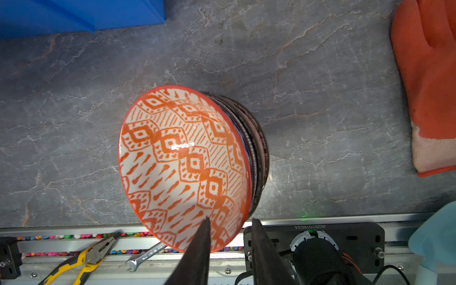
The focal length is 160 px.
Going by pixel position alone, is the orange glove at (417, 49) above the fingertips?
Yes.
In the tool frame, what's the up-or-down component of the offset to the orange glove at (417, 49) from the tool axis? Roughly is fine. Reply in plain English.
To line the gripper up with the orange glove at (417, 49) in its own frame, it must move 0.09 metres up.
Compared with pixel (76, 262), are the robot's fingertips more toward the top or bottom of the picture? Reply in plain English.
The robot's fingertips are closer to the top edge than pixel (76, 262).
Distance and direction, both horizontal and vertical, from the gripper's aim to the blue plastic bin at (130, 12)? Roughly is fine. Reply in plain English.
To aim the arm at the blue plastic bin at (130, 12), jog it 0.11 metres left and 0.12 metres up.
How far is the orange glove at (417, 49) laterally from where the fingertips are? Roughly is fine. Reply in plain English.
The arm's lateral step to align the jaws with the orange glove at (417, 49) is 0.21 metres right.
